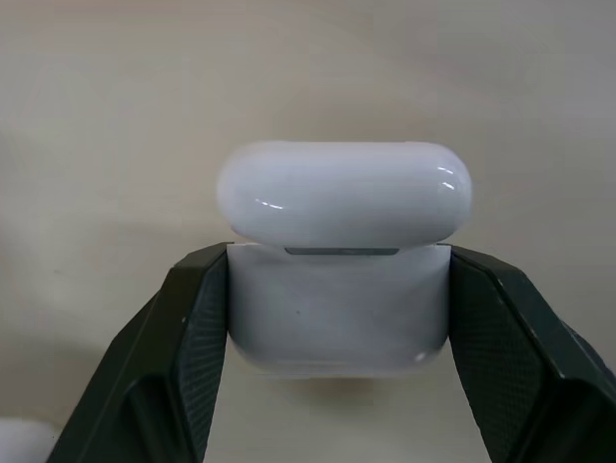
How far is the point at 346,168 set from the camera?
7.1cm

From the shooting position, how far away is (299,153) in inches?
2.86

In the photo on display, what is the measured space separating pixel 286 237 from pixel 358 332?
2.7 cm

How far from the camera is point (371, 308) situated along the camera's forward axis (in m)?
0.083

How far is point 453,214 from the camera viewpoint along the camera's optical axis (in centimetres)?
7.2

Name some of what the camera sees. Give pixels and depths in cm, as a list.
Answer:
- white case [341, 190]: 7.1 cm

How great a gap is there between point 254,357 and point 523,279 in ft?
0.184

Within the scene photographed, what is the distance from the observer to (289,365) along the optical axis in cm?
8.3

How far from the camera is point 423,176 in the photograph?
0.070m

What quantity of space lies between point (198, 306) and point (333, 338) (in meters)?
0.030

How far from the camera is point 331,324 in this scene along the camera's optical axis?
8.3cm

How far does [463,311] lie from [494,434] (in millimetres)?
23

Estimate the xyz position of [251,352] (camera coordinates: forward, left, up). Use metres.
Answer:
(0.085, 0.012, -0.026)

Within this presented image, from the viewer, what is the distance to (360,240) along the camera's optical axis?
2.91 inches

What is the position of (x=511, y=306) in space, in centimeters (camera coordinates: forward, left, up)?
(6.6, -3.4, -1.3)
